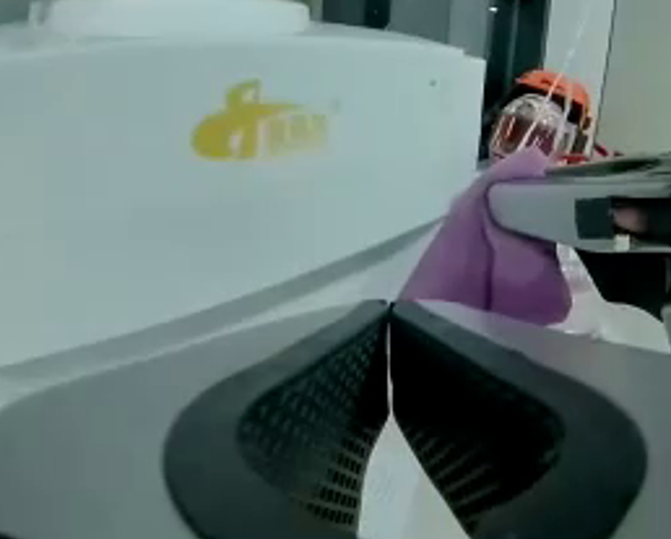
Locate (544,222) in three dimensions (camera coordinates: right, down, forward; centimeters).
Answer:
(10.1, -1.8, 17.7)

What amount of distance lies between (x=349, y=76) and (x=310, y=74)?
1.9cm

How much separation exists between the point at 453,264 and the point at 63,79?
0.212 metres

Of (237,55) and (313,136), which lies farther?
(313,136)

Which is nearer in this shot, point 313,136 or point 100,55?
point 100,55

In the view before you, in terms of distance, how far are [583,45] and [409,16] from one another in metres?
0.718

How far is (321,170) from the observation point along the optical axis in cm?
16.3

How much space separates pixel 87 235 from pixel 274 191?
0.228 feet

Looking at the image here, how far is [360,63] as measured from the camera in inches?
5.79

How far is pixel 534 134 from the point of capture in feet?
3.403

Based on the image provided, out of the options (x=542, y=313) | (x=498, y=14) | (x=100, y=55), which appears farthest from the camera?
(x=498, y=14)

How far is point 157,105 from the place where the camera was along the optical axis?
11.3cm

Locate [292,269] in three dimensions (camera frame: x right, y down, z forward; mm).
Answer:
(-19, 0, 183)

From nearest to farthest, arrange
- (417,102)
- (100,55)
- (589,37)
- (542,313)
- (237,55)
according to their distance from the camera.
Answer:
(100,55) → (237,55) → (417,102) → (542,313) → (589,37)

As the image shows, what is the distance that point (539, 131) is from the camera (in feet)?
3.416

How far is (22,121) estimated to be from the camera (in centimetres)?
9.5

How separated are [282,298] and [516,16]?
1459 mm

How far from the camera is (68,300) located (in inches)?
5.19

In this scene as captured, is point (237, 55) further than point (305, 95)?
No

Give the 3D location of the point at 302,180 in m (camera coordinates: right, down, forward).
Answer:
(-0.014, -0.036, 0.161)

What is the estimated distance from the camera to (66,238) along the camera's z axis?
0.120 meters

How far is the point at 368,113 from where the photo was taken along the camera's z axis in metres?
0.162

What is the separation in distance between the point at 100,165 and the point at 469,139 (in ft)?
0.634
